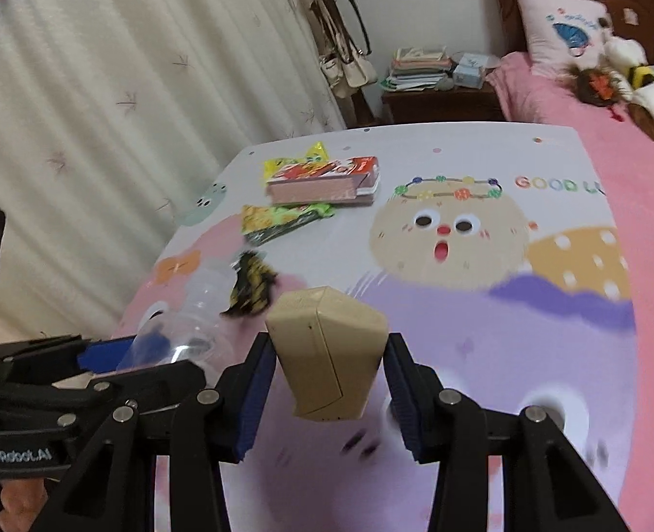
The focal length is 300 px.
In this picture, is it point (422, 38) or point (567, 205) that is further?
point (422, 38)

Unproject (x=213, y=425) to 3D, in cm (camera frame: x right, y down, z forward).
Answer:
(-3.1, 4.4, 6.9)

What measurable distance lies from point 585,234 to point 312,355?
300mm

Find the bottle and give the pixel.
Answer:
(183, 328)

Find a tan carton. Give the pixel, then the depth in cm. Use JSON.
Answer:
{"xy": [331, 357], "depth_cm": 11.8}

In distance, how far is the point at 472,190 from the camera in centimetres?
31.4

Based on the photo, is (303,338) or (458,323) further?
(458,323)

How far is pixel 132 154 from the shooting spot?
1.550ft

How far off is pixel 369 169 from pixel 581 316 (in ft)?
0.899

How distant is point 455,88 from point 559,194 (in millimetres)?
882

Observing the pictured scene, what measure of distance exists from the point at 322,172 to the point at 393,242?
12.5cm

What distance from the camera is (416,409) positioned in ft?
0.240

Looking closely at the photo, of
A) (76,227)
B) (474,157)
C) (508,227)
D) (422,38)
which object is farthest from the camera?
(422,38)

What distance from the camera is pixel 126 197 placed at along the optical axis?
500mm

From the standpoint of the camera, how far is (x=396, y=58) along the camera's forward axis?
1.022 m

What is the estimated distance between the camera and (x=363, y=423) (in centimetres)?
21.0

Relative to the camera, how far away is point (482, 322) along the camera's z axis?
0.223m

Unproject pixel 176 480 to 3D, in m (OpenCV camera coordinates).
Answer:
(-0.032, 0.046, 0.046)

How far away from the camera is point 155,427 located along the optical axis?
0.217 ft
